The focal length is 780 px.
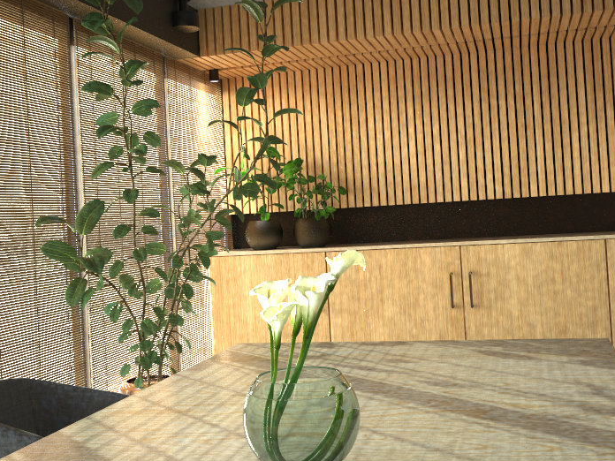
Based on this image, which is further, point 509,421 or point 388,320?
point 388,320

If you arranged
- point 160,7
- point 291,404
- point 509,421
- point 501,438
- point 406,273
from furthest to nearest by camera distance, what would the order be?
point 406,273, point 160,7, point 509,421, point 501,438, point 291,404

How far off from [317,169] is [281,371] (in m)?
5.93

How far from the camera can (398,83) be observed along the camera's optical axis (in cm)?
768

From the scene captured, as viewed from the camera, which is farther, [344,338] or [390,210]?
[390,210]

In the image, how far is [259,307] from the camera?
24.6ft

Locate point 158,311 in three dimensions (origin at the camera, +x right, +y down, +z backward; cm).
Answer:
(-105, 57, -554)

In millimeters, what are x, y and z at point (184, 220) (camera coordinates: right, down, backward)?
(-958, -80, -6101)

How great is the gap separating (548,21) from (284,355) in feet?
13.5

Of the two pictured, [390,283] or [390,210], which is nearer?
[390,283]

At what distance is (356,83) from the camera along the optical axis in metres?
7.85

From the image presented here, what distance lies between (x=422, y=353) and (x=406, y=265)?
11.9ft

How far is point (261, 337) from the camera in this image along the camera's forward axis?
295 inches

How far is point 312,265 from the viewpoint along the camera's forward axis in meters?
7.34

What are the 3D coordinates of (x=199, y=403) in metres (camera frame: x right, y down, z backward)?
(-0.38, 0.61, -2.80)

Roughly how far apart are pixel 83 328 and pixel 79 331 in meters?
0.04

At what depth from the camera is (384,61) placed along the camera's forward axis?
7678 millimetres

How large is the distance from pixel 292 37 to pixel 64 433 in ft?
16.2

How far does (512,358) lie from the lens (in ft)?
10.7

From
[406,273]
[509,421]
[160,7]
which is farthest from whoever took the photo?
[406,273]

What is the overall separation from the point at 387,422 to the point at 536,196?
221 inches

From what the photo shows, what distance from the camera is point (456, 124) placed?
25.4ft

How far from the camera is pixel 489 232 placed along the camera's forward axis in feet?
25.2
